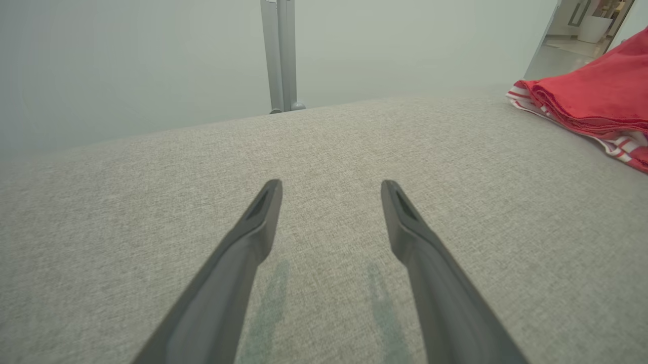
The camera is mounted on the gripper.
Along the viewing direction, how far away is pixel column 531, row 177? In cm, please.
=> 20.9 centimetres
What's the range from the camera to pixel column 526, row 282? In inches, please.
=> 5.1 inches
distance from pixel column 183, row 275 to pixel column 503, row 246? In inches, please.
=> 7.2 inches
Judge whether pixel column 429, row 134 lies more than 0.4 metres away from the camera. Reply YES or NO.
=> NO
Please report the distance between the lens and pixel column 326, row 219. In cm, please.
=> 15.6 centimetres
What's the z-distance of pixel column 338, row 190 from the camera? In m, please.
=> 0.177 metres
